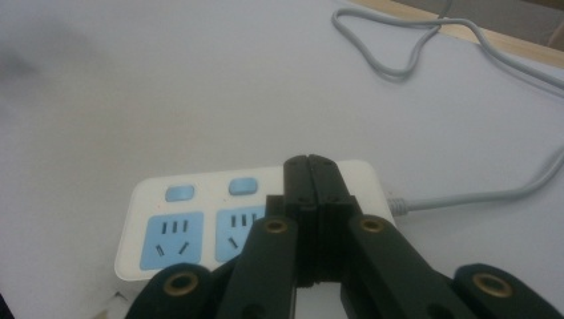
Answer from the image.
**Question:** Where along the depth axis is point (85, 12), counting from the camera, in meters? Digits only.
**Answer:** 0.407

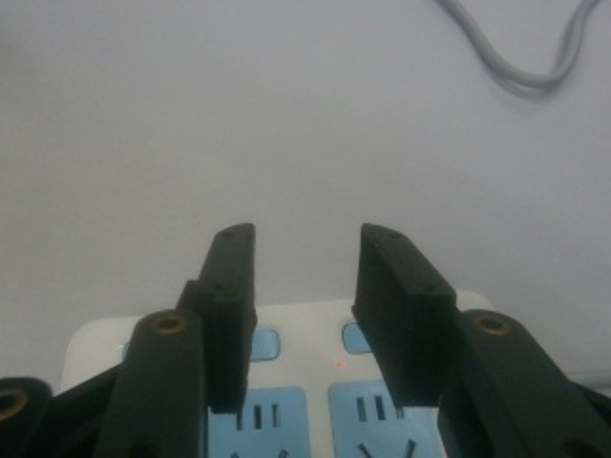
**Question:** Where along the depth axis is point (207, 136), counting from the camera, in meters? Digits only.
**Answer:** 0.239

